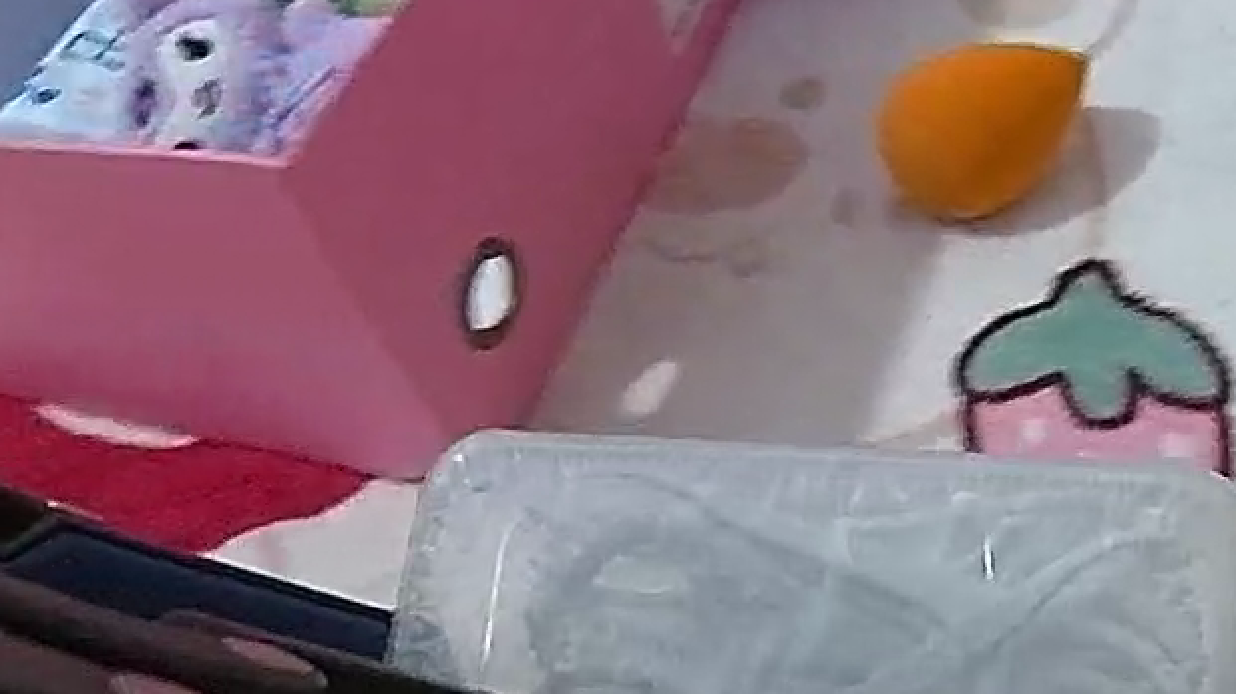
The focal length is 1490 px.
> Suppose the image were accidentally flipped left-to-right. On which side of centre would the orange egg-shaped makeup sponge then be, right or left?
left
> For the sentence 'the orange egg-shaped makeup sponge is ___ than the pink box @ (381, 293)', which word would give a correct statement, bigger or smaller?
smaller
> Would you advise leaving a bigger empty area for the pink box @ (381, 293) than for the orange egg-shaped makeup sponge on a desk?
yes
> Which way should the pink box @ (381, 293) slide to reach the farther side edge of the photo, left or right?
right
